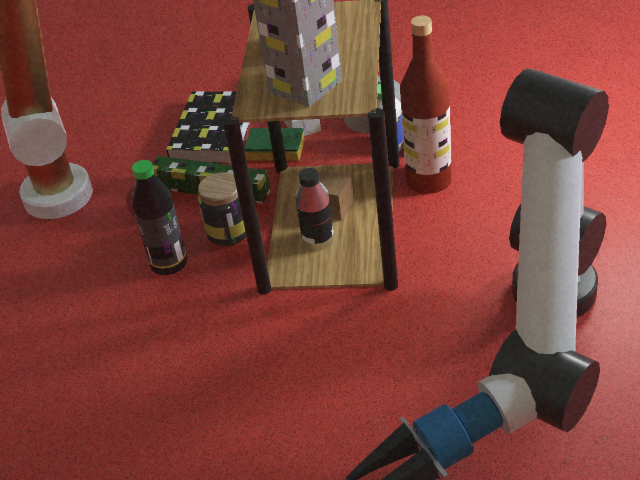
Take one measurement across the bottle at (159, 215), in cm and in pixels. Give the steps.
Real size: about 5.8 cm
Edge pixels: (137, 222), (174, 211)
Size in pixels = sqrt((174 - 137)^2 + (222 - 211)^2) = 39 px
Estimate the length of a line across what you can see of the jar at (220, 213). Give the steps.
Real size: about 11.2 cm
Edge pixels: (213, 174), (227, 244)
Size in pixels = sqrt((227 - 213)^2 + (244 - 174)^2) = 71 px
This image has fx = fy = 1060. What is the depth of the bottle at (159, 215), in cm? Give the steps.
Distance from the camera = focal length * real size / size in pixels = 1060 * 5.8 / 39 = 157.6 cm
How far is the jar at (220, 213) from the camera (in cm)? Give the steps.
Distance from the camera = focal length * real size / size in pixels = 1060 * 11.2 / 71 = 167.2 cm
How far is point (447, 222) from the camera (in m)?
1.678
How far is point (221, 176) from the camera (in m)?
1.665
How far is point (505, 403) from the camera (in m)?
1.219
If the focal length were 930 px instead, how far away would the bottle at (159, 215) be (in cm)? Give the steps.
Distance from the camera = focal length * real size / size in pixels = 930 * 5.8 / 39 = 138.3 cm
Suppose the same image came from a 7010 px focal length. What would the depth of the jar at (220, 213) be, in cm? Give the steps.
Distance from the camera = focal length * real size / size in pixels = 7010 * 11.2 / 71 = 1105.8 cm
